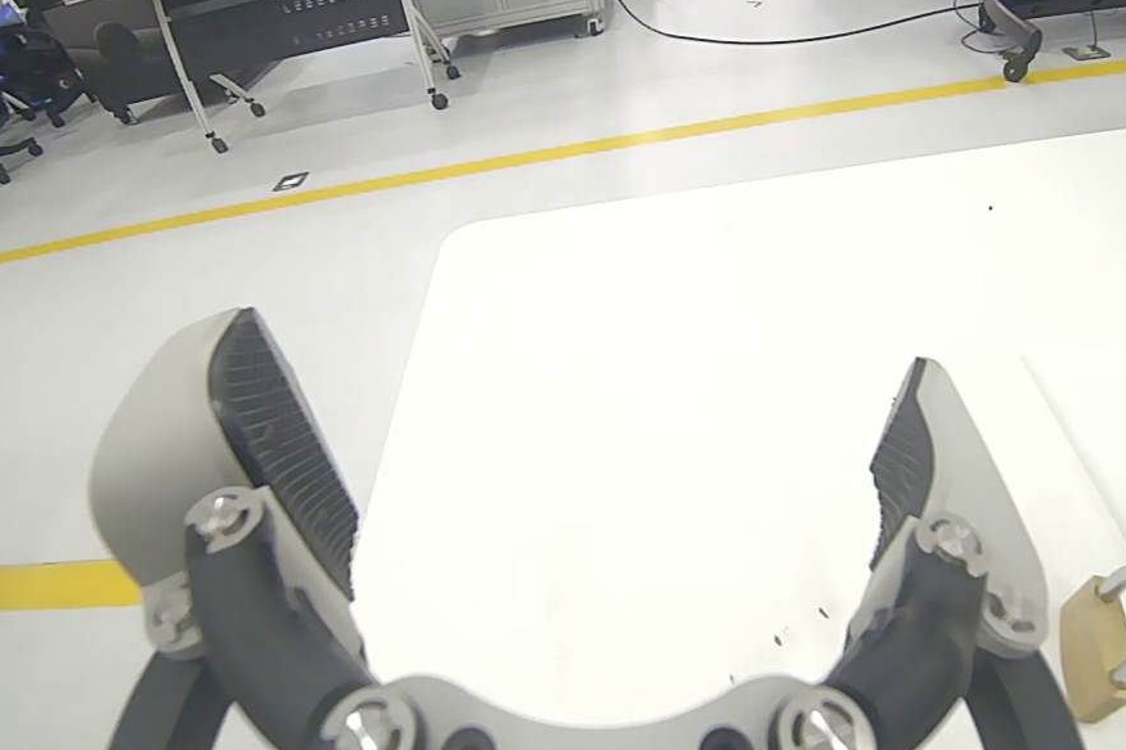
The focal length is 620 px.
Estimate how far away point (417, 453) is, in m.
0.364
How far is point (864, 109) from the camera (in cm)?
208.2
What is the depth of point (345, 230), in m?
2.077
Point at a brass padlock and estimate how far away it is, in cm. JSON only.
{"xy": [1102, 665], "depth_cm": 20.6}
